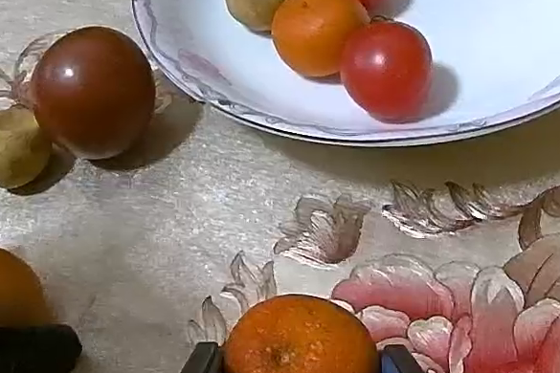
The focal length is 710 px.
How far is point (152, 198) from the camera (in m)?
0.219
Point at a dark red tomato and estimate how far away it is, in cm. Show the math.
Position in the image: (387, 61)
Opposite edges: (341, 64), (430, 77)
Span in pixels = √((430 - 341)² + (77 - 64)²) = 90 px
Actual span ≈ 2.6 cm
Distance = focal length × actual span / span in pixels = 710 × 2.6 / 90 = 20.5 cm
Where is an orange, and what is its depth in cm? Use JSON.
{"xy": [302, 362], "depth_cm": 12.8}
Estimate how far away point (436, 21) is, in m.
0.238
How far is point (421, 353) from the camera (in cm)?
17.9
